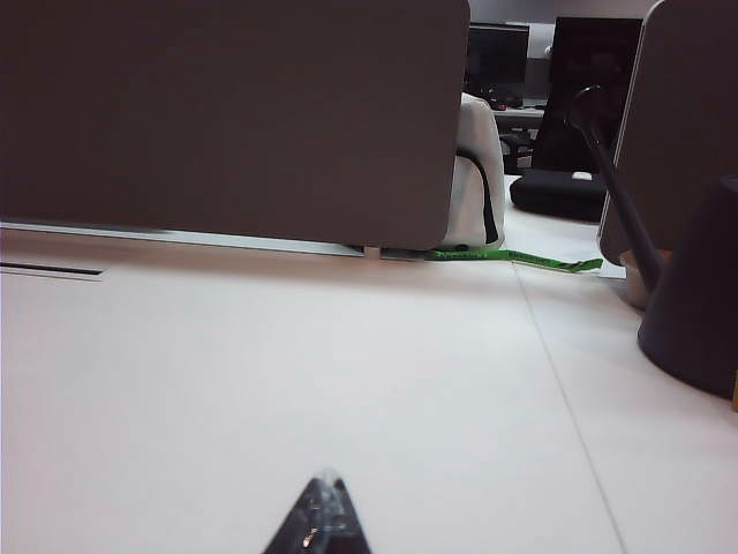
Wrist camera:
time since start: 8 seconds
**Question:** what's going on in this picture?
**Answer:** it's a view across a pale desk in what looks like an office, with dark grey panels, a green strip, a dark object on the right and a black gripper tip at the bottom.

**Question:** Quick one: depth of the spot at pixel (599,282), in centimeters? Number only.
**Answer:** 70.1

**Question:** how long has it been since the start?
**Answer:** it's been 8 seconds since the start.

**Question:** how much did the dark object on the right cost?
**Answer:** can't tell from a photo

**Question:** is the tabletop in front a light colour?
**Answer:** yes, it's whitish

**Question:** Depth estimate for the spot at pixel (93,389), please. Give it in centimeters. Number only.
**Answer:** 42.4

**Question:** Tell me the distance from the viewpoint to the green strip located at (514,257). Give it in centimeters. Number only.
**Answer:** 76.5

